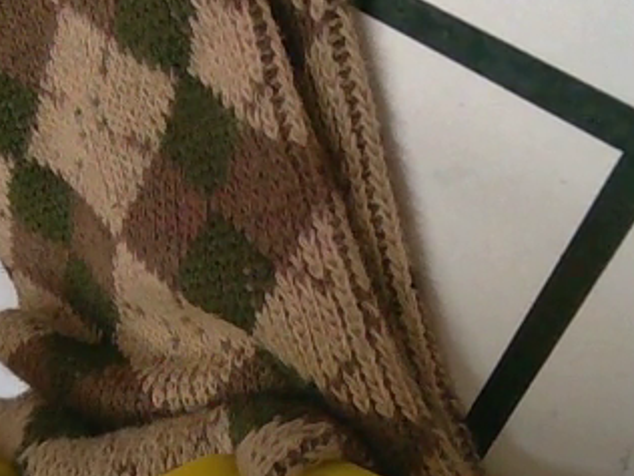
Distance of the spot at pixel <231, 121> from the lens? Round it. 3 inches.
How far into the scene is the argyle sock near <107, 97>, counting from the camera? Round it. 4 inches.
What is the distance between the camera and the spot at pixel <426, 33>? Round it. 3 inches.
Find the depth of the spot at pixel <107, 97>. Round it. 4 inches.
